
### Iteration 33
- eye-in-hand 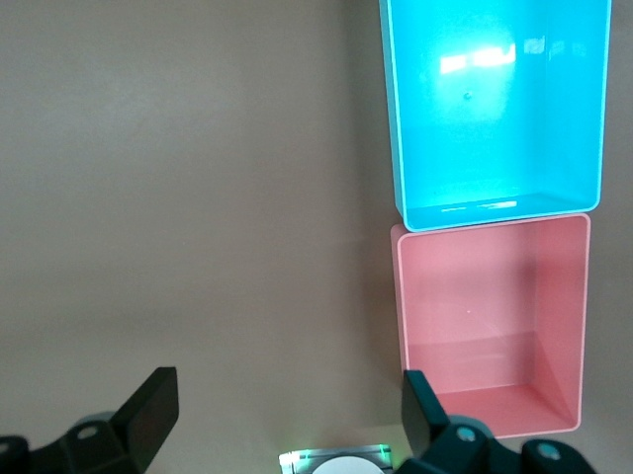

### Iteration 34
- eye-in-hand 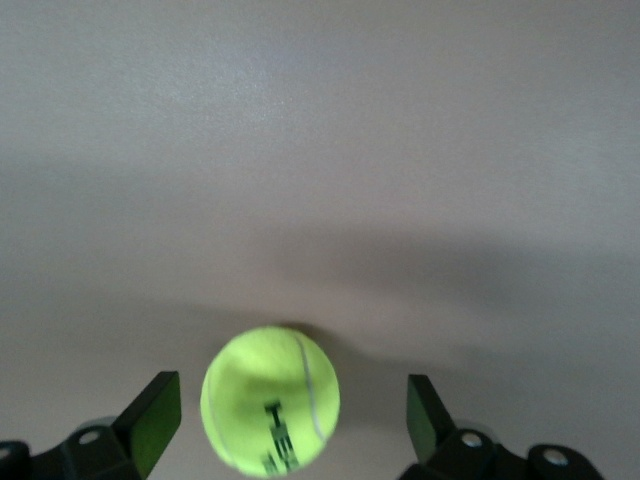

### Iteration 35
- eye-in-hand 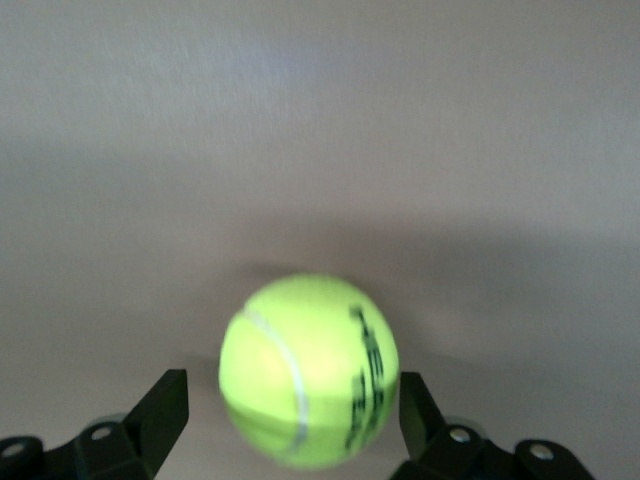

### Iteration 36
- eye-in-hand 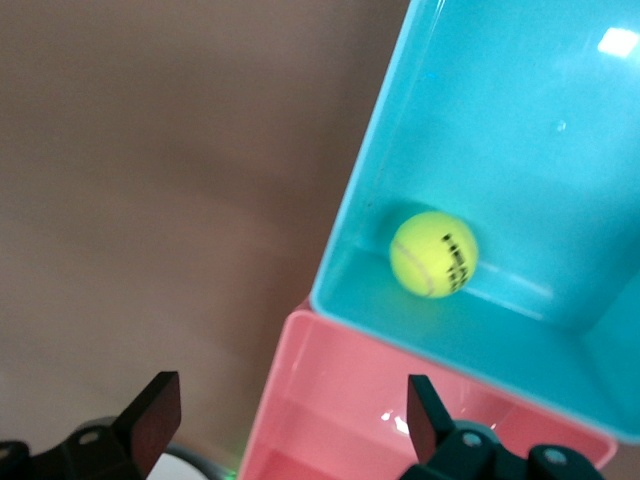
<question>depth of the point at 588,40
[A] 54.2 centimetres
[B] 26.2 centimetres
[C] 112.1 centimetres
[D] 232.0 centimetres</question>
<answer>B</answer>
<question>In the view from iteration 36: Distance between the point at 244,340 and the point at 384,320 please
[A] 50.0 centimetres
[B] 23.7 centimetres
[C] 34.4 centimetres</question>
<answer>B</answer>
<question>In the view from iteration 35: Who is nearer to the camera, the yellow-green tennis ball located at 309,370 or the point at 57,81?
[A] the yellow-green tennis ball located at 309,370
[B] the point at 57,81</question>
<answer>A</answer>
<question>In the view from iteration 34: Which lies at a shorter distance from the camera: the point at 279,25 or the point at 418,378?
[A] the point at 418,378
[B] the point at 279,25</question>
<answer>A</answer>
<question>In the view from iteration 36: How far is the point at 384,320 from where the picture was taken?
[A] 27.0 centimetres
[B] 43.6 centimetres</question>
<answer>A</answer>
